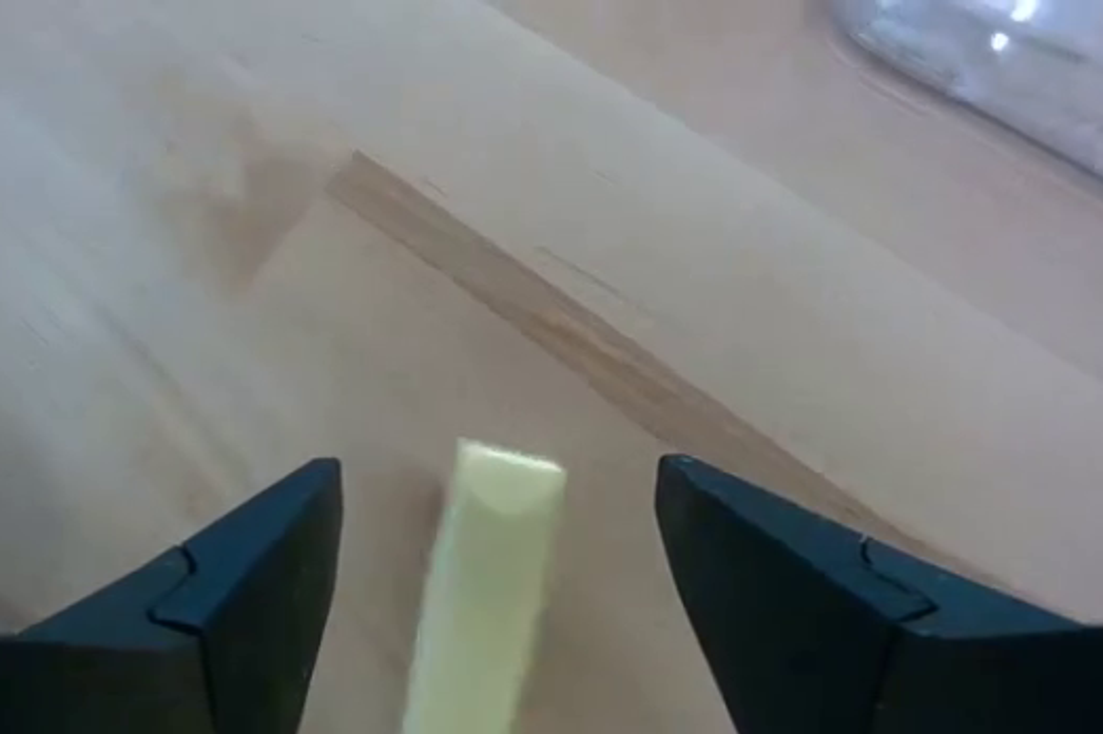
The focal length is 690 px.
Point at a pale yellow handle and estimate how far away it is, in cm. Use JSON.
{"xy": [486, 570], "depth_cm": 11.5}
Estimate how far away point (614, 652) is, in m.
0.119
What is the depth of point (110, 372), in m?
0.140
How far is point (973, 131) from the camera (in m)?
0.131
